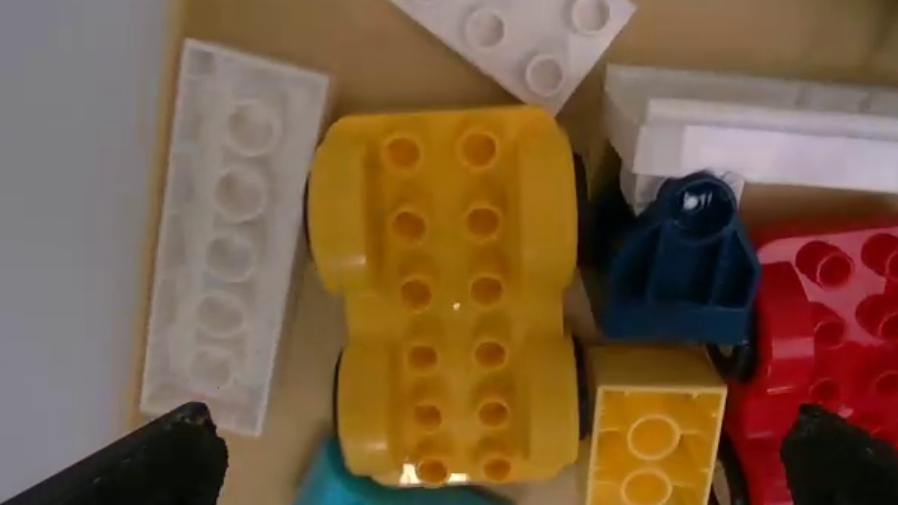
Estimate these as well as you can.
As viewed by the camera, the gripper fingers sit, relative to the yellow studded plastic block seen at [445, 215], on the right.
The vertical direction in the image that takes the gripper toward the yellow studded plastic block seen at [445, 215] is up.
